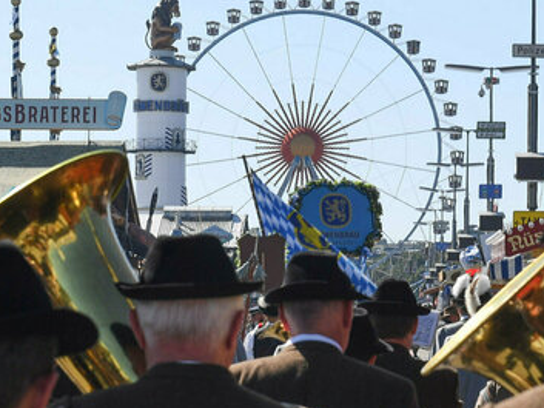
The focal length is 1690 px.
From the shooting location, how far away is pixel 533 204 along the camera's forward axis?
32.8 metres

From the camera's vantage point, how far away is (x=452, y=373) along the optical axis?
8.87 metres

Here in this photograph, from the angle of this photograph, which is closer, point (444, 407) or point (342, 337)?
point (342, 337)

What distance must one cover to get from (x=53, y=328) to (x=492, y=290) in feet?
34.6

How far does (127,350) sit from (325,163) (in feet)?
234

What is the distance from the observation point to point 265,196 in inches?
720

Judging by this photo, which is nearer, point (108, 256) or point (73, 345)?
point (73, 345)

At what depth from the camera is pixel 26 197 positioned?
4.95 metres

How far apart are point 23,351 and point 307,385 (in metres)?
2.81

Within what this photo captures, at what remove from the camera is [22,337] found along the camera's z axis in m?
2.91

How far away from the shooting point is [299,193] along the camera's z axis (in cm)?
3048

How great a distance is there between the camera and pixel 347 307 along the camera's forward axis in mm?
6139

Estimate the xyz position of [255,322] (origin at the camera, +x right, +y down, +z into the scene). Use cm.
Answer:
(-20, 142, 2021)

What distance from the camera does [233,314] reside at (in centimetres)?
438

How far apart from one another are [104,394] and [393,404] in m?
1.58

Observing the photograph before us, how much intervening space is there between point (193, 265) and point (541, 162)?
25443 millimetres

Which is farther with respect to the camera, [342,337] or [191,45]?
[191,45]

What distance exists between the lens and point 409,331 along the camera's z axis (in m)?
9.55

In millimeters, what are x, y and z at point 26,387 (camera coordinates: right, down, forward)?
(-420, 315, 2898)

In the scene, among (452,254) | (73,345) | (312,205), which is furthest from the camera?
(452,254)

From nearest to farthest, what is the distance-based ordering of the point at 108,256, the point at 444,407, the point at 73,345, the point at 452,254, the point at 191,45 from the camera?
the point at 73,345
the point at 108,256
the point at 444,407
the point at 452,254
the point at 191,45

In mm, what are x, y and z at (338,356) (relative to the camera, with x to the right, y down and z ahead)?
(226, 520, 5764)

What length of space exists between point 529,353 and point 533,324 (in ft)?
0.24
